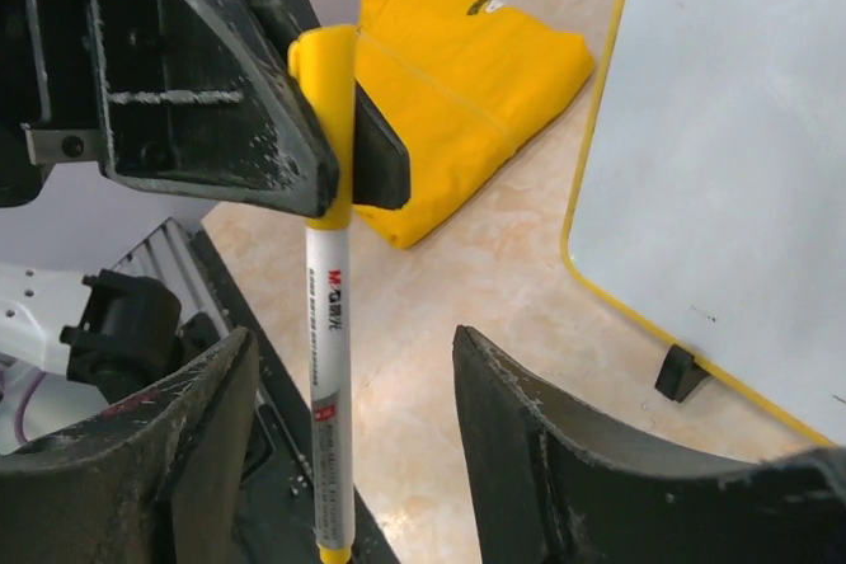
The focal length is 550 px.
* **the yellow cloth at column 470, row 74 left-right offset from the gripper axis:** Right: 3.8in
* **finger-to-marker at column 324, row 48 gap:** 3.0in
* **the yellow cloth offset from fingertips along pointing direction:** 15.1in
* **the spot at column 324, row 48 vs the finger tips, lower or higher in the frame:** Higher
